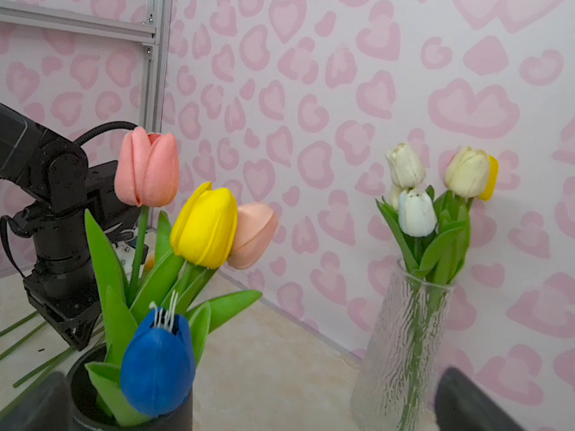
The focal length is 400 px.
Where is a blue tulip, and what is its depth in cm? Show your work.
Location: (157, 367)
Endpoints: (125, 353), (194, 374)
Size in pixels = √((194 − 125)² + (374 − 353)²) = 72 px
Actual size ≈ 3.1 cm
Distance from the camera = focal length × actual size / size in pixels = 400 × 3.1 / 72 = 17.2 cm
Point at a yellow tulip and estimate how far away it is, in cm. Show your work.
Location: (209, 217)
Endpoints: (179, 215), (234, 235)
Size in pixels = √((234 − 179)² + (235 − 215)²) = 59 px
Actual size ≈ 3.3 cm
Distance from the camera = focal length × actual size / size in pixels = 400 × 3.3 / 59 = 22.4 cm
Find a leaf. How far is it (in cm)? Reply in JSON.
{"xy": [102, 372], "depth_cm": 18.0}
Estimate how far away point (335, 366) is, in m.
0.572
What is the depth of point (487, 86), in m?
0.487
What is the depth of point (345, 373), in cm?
56.5
